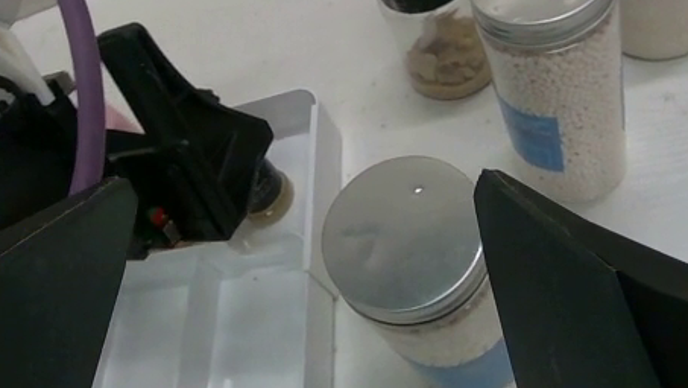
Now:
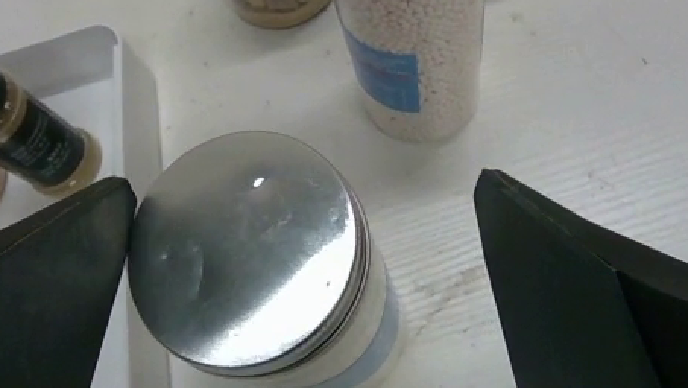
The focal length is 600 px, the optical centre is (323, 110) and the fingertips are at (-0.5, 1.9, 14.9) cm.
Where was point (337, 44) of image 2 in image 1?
[496, 113]
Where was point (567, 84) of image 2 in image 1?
out of view
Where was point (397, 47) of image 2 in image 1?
[540, 111]
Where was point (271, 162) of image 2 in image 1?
[428, 178]
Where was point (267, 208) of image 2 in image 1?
[421, 209]
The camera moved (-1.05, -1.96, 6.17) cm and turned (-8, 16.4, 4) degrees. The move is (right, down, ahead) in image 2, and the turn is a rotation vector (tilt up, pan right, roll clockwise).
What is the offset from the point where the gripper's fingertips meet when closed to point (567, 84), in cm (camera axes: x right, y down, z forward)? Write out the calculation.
In image 1: out of view, so can't triangulate
Depth ~ 30.0 cm
Right of the camera = (x - centre x) * depth / focal length = (567 - 323) * 30.0 / 600 = 12.2 cm
Down from the camera = (y - centre y) * depth / focal length = (84 - 110) * 30.0 / 600 = -1.3 cm
From the fingertips = (right, down, depth) - fingertips = (12.2, -1.3, 30.0) - (-0.5, 1.9, 14.9) = (12.7, -3.2, 15.1) cm
Between the fingers? no
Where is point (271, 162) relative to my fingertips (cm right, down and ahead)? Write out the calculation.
In image 1: (428, 178)
Lens distortion: small
Without the rotation = (428, 178) rotated by (8, -16.4, -4) degrees = (256, 92)
Parallax in y = 92 - 162 = -70 px
Pixels from centre = 92 - 110 = -18 px
Depth = (focal length * move down - pixels from centre * move ahead) / parallax = (600 * (-1.96) - (-18) * 6.17) / (-70) = (-1176 - (-111.06)) / (-70) = -1064.94 / (-70) = 15.2 cm
Right of the camera = (x - centre x) * depth / focal length = (271 - 323) * 15.2 / 600 = -1.3 cm
Down from the camera = (y - centre y) * depth / focal length = (162 - 110) * 15.2 / 600 = 1.3 cm
From the fingertips = (right, down, depth) - fingertips = (-1.3, 1.3, 15.2) - (-0.5, 1.9, 14.9) = (-0.8, -0.6, 0.3) cm
Between the fingers? maybe
